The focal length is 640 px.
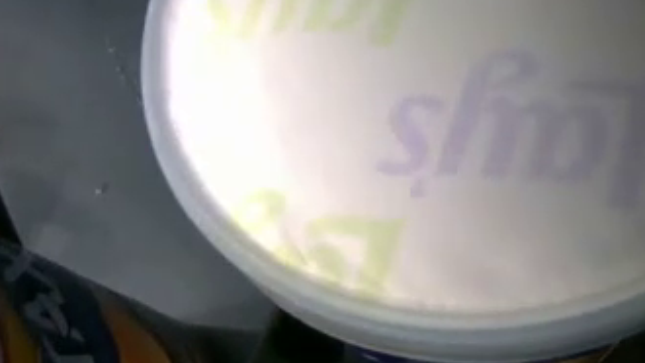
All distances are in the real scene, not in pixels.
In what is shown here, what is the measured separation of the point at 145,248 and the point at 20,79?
0.115 m

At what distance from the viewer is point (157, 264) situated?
28.8 centimetres

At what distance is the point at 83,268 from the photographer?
0.962 ft

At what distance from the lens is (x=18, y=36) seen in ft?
1.148

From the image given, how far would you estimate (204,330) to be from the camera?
273 mm

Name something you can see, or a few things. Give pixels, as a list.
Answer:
- lid (485, 98)

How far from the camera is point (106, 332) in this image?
0.170 m

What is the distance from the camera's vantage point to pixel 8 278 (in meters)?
0.142

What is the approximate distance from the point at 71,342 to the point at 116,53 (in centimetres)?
21.4

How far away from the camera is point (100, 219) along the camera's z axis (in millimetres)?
301

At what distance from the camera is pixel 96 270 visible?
29.2 cm

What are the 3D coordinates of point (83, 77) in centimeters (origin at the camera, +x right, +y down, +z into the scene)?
(-11.4, -5.0, 33.5)

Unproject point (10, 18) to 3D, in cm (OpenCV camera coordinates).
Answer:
(-15.5, -8.2, 35.5)

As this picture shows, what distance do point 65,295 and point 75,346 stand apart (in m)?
0.015

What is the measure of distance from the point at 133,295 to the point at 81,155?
75 mm
